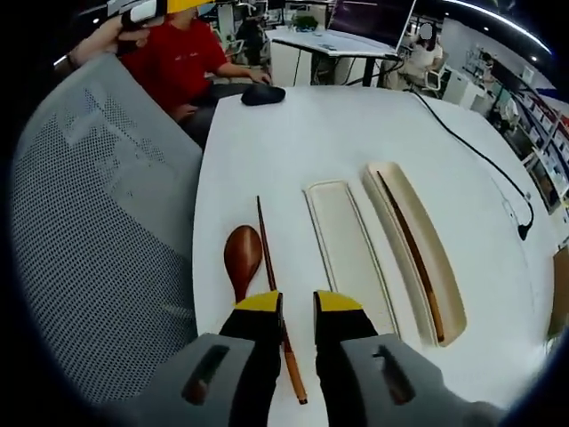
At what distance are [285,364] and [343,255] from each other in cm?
12.5

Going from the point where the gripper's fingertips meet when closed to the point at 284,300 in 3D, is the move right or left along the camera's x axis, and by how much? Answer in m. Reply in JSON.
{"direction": "left", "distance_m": 0.021}

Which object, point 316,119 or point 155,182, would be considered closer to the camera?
point 155,182

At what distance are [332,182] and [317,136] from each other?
0.10 metres

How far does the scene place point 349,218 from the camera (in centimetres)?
21.0

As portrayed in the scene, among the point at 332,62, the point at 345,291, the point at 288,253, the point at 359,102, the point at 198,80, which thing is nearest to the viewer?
the point at 345,291

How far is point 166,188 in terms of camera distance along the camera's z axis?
20.1 cm

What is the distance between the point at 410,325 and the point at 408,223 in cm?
11.7

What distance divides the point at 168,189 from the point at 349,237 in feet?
0.76

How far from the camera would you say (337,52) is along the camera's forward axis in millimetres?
313

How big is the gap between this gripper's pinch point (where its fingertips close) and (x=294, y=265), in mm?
57

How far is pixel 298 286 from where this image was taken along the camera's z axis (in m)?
0.17

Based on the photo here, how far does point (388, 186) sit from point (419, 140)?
0.597ft

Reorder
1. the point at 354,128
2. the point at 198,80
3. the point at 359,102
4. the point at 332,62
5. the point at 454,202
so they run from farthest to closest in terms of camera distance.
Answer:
the point at 332,62 → the point at 198,80 → the point at 359,102 → the point at 354,128 → the point at 454,202

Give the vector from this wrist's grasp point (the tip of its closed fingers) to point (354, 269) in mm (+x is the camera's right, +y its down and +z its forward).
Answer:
(50, 7, 50)

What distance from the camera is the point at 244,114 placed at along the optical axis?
346 mm

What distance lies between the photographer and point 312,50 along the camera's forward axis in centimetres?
34.0

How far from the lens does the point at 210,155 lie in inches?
10.98

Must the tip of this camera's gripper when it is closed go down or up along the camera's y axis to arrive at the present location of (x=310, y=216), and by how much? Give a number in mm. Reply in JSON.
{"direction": "up", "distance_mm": 46}

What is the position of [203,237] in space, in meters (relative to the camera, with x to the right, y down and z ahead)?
(-0.107, 0.034, 0.201)

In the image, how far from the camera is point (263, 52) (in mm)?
2563

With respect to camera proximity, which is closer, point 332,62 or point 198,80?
point 198,80

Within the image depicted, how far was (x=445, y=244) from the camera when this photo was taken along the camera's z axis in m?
0.18

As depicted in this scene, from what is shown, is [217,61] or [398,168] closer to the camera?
[398,168]

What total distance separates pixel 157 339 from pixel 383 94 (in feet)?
2.18

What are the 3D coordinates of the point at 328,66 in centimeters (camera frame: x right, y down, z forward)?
(48.0, -198.3, 204.7)

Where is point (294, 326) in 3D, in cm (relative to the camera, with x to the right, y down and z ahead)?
(0.1, 10.9, 15.0)
